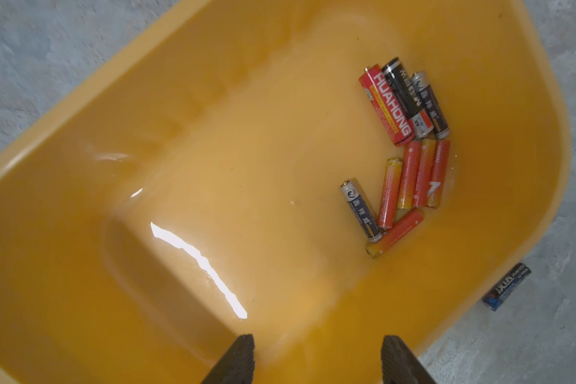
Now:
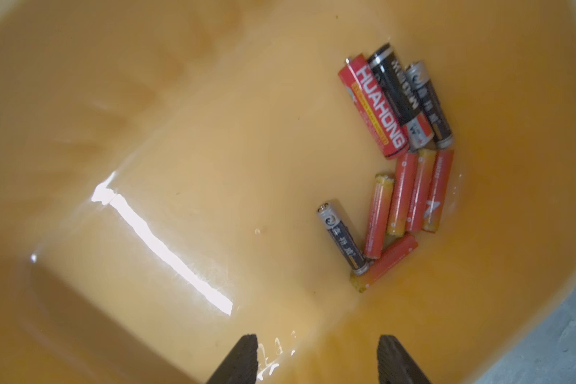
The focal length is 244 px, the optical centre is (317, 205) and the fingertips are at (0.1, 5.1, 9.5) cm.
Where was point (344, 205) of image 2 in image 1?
[361, 184]
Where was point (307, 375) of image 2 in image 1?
[329, 329]
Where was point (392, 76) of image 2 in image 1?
[401, 81]
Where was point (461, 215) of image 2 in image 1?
[458, 193]
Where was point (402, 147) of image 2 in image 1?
[409, 136]
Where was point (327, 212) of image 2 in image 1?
[349, 187]
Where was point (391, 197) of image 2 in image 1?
[400, 177]
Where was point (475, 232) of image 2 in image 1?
[469, 203]
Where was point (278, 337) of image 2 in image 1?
[302, 296]
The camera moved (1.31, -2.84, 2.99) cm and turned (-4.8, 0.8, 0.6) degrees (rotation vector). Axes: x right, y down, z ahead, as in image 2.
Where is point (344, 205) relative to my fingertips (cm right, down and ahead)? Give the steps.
Match in image 1: (361, 184)
Lens distortion: small
With the camera's turn undone = (361, 184) rotated by (4.8, -0.8, -0.6) degrees = (358, 163)
Disparity in y = 163 - 205 = -42 px
Pixels from centre = 163 - 205 = -42 px
Depth = (focal length * move down - pixels from centre * move ahead) / disparity = (244 * (-2.84) - (-42) * 2.99) / (-42) = (-692.96 - (-125.58)) / (-42) = -567.38 / (-42) = 13.5 cm
Right of the camera = (x - centre x) * depth / focal length = (344 - 317) * 13.5 / 244 = 1.5 cm
Down from the camera = (y - centre y) * depth / focal length = (205 - 205) * 13.5 / 244 = 0.0 cm
From the fingertips = (right, down, depth) - fingertips = (1.5, 0.0, 13.5) - (0.1, 5.1, 9.5) = (1.4, -5.1, 4.0) cm
Would closing now pinch that exact spot? no
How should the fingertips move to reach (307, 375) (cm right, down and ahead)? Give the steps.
Match in image 1: (329, 329)
Lens distortion: small
With the camera's turn undone = (329, 329) rotated by (4.8, -0.8, -0.6) degrees = (326, 304)
Disparity in y = 304 - 375 = -71 px
Pixels from centre = 304 - 205 = 99 px
Depth = (focal length * move down - pixels from centre * move ahead) / disparity = (244 * (-2.84) - 99 * 2.99) / (-71) = (-692.96 - 296.01) / (-71) = -988.97 / (-71) = 13.9 cm
Right of the camera ~ -0.5 cm
Down from the camera ~ 9.0 cm
From the fingertips = (right, down, depth) - fingertips = (-0.5, 9.0, 13.9) - (0.1, 5.1, 9.5) = (-0.6, 3.9, 4.4) cm
Would closing now pinch that exact spot? no
